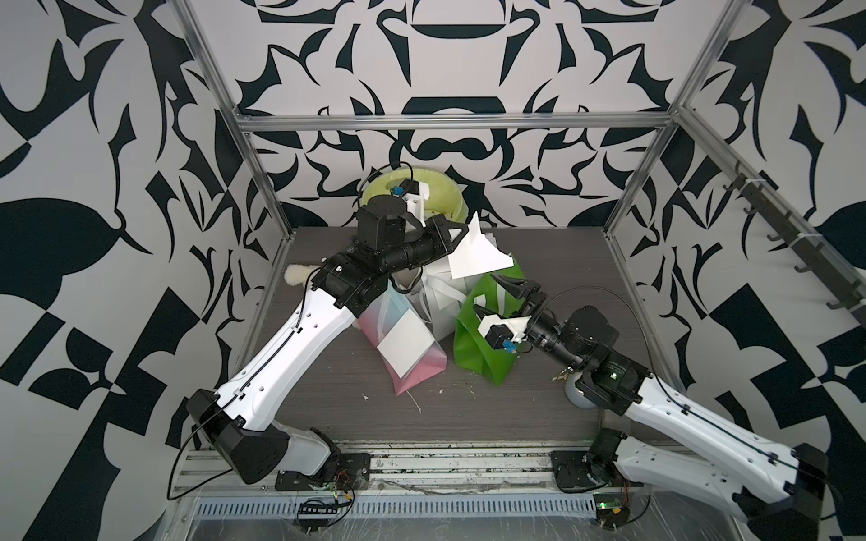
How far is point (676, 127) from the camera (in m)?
0.96
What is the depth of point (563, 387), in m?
0.87
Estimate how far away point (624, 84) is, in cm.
90.0
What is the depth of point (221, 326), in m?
0.91
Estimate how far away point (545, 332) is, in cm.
56.3
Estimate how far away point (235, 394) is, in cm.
40.3
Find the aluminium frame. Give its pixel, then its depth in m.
(529, 461), 0.767 m
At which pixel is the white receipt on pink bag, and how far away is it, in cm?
(405, 343), 78.3 cm
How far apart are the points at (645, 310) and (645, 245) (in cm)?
20.7
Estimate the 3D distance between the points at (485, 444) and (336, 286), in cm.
58.3
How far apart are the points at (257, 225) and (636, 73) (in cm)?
117.7
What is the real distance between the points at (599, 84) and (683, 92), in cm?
22.2
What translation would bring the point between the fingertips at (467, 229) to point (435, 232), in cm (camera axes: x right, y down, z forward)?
-6.1, 1.3, -8.6
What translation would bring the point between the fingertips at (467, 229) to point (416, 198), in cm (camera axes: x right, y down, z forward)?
-9.4, -4.9, -5.0
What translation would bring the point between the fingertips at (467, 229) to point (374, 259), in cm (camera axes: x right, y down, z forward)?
-14.9, 5.9, -15.4
